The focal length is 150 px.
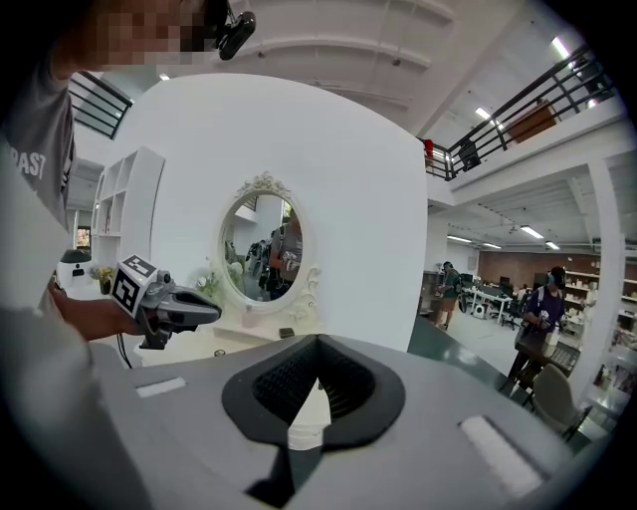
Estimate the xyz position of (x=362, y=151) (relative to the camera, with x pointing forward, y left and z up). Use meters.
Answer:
(0.712, -0.246, 0.590)

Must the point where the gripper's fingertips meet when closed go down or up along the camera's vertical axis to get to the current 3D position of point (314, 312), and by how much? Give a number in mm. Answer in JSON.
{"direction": "down", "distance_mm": 216}

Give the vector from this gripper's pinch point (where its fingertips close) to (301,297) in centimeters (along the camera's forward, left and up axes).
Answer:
(62.0, 7.8, -13.9)

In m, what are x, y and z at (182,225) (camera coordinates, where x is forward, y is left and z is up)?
(0.747, 0.856, 0.208)

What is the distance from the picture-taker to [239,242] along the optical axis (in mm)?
782

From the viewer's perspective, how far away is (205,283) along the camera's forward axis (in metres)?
0.63

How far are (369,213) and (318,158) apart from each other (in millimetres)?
395

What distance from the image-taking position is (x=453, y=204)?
6.788 ft

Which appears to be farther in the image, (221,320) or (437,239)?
(437,239)

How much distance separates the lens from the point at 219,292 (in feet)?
2.36

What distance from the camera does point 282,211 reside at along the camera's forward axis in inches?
29.33

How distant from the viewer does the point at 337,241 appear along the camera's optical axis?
2.415ft

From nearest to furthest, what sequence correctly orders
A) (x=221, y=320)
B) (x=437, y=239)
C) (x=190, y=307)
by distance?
1. (x=190, y=307)
2. (x=221, y=320)
3. (x=437, y=239)

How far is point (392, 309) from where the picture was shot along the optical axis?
0.77m

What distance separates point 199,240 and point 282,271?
21.34 inches

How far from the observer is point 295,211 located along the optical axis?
2.299ft

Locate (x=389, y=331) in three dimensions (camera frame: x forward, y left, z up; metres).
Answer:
(0.778, -0.415, -0.424)

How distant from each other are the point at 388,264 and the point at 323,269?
1.134 feet

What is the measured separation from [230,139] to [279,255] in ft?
2.58

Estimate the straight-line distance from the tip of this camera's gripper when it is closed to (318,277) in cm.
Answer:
62.3

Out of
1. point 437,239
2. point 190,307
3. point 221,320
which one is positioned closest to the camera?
point 190,307

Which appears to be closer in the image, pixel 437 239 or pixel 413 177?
pixel 413 177

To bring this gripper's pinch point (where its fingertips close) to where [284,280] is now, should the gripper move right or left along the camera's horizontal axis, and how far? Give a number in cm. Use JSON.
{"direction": "left", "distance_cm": 17.1}

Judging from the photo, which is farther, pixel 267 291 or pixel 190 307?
pixel 267 291

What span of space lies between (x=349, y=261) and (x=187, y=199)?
3.459 feet

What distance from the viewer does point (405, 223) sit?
2.437ft

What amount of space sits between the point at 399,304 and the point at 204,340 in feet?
3.52
